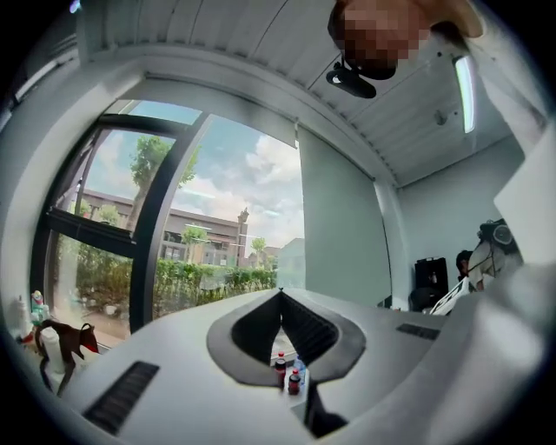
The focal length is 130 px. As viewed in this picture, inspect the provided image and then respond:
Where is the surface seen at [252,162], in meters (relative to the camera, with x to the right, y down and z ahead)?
(-0.182, -0.428, 0.860)

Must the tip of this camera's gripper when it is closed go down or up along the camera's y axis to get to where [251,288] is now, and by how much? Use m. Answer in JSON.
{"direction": "down", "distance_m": 0.317}

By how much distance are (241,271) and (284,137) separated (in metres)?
1.160

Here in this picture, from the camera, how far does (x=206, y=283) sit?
0.598 m

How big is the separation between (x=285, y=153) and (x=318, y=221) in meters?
0.628

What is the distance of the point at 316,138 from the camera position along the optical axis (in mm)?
1386

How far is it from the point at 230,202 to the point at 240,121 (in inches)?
28.46

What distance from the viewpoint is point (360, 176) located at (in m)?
1.763

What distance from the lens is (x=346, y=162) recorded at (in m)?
1.614

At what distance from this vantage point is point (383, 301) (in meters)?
1.444

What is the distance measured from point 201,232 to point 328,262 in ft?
2.744

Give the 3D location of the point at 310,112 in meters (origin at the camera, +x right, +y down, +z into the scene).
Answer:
(0.367, -1.261, 1.209)

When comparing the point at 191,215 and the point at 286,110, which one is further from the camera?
the point at 286,110

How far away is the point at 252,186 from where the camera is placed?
815 millimetres

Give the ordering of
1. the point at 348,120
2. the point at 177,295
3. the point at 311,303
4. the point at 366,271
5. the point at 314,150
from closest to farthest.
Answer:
1. the point at 311,303
2. the point at 177,295
3. the point at 366,271
4. the point at 314,150
5. the point at 348,120

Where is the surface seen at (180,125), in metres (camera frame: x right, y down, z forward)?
(-0.696, -0.694, 0.670)

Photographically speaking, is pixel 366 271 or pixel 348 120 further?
pixel 348 120

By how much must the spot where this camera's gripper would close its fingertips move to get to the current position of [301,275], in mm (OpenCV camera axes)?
(136, 278, 685)

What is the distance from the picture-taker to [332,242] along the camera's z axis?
95.8 cm

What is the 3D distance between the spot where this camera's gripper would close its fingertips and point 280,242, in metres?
0.698

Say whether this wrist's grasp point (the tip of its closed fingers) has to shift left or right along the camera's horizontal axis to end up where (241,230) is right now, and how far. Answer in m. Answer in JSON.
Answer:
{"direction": "left", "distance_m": 0.218}

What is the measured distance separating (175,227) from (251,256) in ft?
1.430

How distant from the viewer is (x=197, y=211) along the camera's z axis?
63.8cm

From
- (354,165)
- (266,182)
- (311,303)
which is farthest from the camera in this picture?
(354,165)

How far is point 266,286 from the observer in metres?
0.713

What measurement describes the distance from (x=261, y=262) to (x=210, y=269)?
0.930ft
